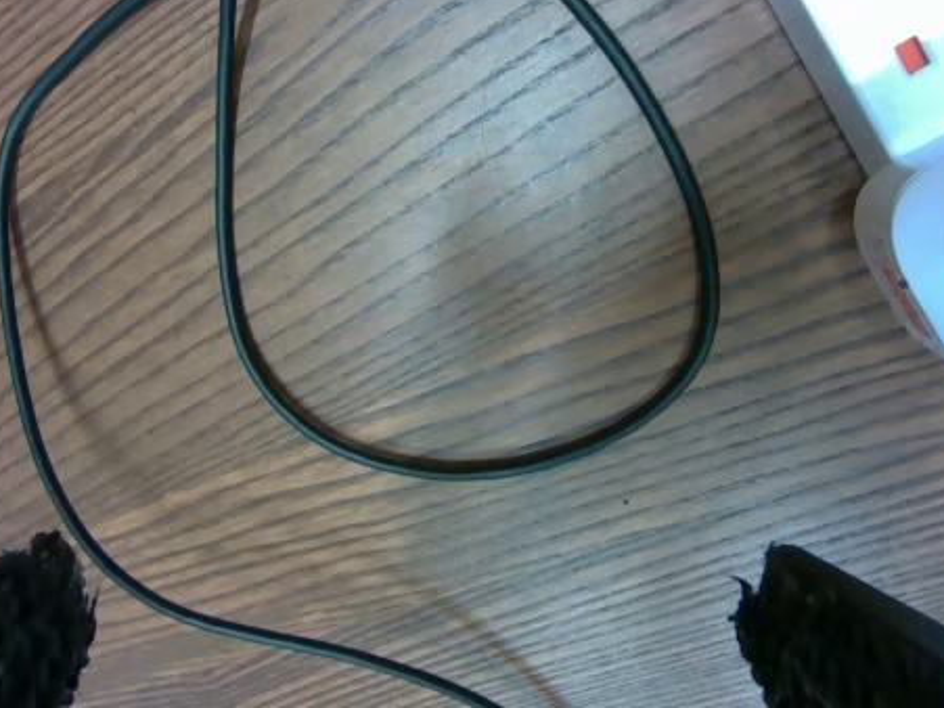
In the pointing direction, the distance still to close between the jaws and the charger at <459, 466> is 11.3 cm.
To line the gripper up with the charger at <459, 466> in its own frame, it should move 0.9 cm right and 6.3 cm down.
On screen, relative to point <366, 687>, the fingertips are higher.
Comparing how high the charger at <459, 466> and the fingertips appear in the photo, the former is higher.
